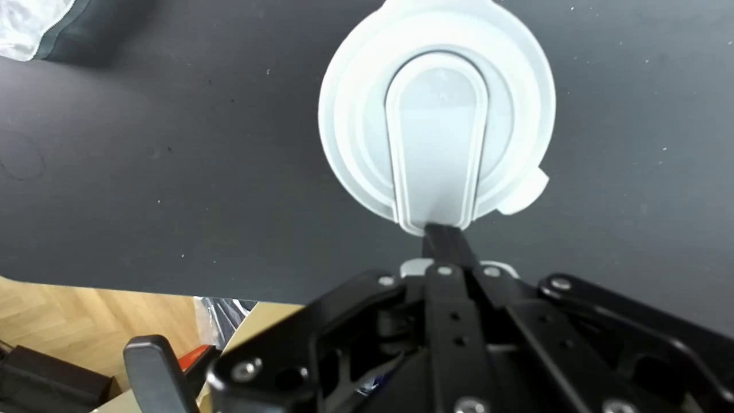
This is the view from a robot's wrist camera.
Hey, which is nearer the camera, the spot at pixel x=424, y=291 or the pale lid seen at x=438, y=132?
the spot at pixel x=424, y=291

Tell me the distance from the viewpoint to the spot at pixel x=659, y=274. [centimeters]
~44.7cm

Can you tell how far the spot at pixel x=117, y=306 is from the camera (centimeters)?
~147.1cm

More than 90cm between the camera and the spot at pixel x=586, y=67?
no

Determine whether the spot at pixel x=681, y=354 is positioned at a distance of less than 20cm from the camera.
yes

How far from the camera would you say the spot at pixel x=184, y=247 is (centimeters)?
~46.1cm

